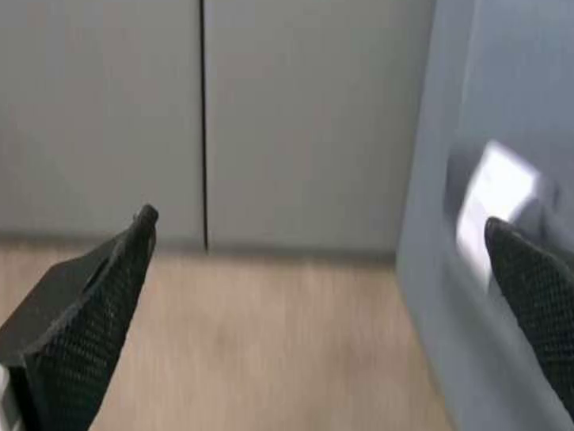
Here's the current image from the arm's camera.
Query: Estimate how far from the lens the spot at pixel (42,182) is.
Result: Relative to the camera, the spot at pixel (42,182) sits at a depth of 0.755 m.
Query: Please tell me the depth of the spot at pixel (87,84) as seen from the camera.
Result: The picture puts the spot at pixel (87,84) at a depth of 0.698 m.
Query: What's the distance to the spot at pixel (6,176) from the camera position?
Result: The z-distance from the camera to the spot at pixel (6,176) is 0.747 m.
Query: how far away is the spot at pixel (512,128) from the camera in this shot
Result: The camera is separated from the spot at pixel (512,128) by 0.541 m.
